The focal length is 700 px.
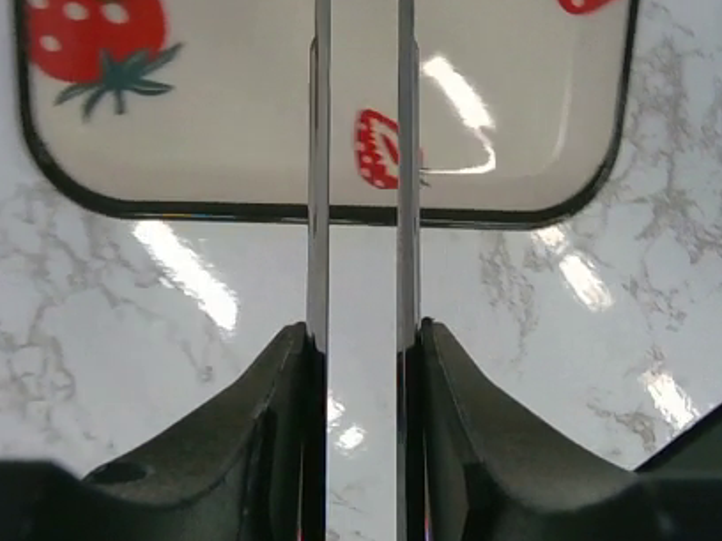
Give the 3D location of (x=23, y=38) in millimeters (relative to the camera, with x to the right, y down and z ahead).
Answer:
(-137, -95, 279)

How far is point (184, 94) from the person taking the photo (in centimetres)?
30.4

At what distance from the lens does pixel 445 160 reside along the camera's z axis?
0.33m

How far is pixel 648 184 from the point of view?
0.34 meters

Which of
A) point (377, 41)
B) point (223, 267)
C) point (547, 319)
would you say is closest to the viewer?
point (377, 41)

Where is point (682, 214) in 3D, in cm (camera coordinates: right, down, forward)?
(16.4, -2.8, 35.0)

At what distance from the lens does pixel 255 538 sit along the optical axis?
0.07 meters

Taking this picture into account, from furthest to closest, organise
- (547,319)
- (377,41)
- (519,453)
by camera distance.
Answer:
(547,319)
(377,41)
(519,453)

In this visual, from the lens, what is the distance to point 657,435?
0.39 meters

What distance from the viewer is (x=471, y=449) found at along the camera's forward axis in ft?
0.26

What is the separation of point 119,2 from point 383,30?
4.48 inches

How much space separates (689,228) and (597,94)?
0.09 metres

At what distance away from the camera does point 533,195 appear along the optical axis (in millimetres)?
331

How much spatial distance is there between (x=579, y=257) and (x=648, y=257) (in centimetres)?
3.8

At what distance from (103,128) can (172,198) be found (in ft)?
0.14

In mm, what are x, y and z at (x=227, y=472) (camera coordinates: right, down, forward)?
(-13, 20, 70)

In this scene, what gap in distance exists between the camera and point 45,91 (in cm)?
29.0

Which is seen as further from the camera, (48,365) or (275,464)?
(48,365)

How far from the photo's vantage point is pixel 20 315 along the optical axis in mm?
327

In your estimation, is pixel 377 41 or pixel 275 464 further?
pixel 377 41

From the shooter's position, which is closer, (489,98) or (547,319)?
(489,98)

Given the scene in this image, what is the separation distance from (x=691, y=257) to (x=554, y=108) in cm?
11.1

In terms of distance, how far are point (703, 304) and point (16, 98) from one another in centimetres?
34.6
